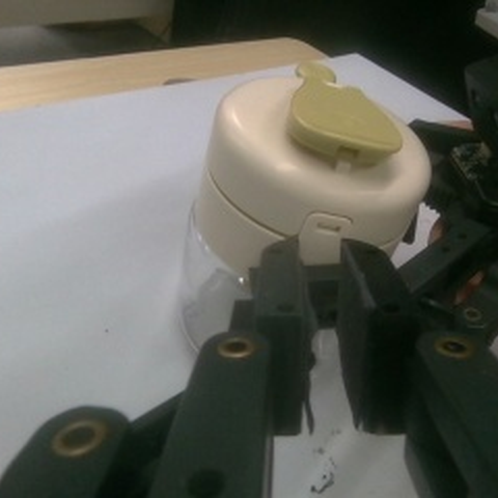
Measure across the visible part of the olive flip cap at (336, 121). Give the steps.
Physical size ~ 3.5 cm
Edge pixels: (295, 94), (386, 156)
Size in the image = sqrt((386 - 295)**2 + (156 - 94)**2) = 110 px
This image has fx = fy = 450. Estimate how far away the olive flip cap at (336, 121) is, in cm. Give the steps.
Distance from the camera = focal length * physical size / size in the image = 450 * 3.5 / 110 = 14.3 cm
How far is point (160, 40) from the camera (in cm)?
206.0
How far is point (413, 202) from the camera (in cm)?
14.4
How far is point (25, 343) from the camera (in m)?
0.20
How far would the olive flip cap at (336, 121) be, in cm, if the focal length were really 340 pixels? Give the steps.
Distance from the camera = focal length * physical size / size in the image = 340 * 3.5 / 110 = 10.8 cm
